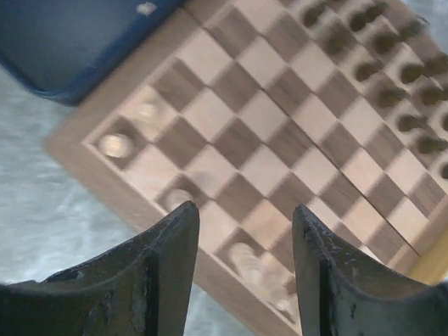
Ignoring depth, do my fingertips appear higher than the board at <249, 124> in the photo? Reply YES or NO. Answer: NO
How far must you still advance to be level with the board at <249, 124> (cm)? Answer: 12.3
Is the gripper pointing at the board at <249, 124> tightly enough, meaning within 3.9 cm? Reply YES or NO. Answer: NO
